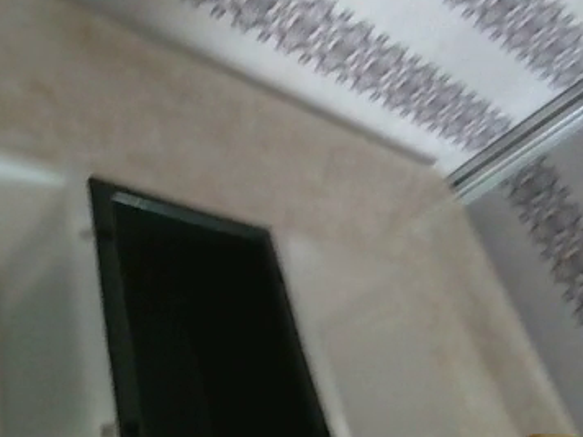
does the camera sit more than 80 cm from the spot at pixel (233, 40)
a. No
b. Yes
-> a. No
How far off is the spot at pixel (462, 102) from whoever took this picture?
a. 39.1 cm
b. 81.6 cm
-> b. 81.6 cm
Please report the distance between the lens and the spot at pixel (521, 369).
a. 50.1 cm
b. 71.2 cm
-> b. 71.2 cm
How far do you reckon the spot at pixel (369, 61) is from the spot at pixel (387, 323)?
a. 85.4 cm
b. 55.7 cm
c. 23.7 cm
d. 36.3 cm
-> d. 36.3 cm
